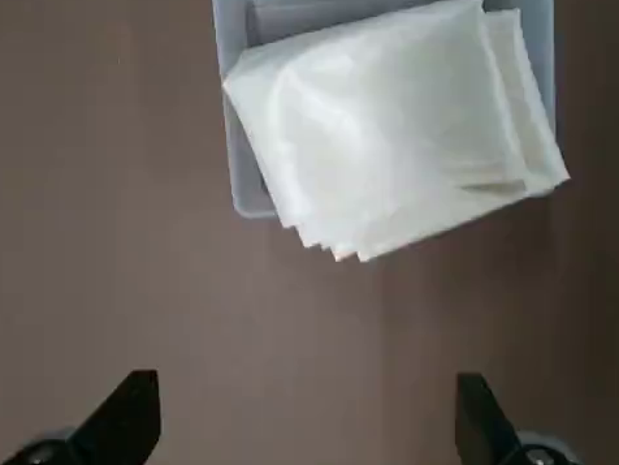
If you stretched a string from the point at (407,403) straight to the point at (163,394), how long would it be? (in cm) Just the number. 31.5
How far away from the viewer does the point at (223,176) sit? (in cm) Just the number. 61.2
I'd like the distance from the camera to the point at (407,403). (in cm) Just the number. 64.0
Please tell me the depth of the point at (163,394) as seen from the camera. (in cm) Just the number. 66.8
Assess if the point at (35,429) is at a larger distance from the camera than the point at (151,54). yep
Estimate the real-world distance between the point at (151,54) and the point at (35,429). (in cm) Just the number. 51.1
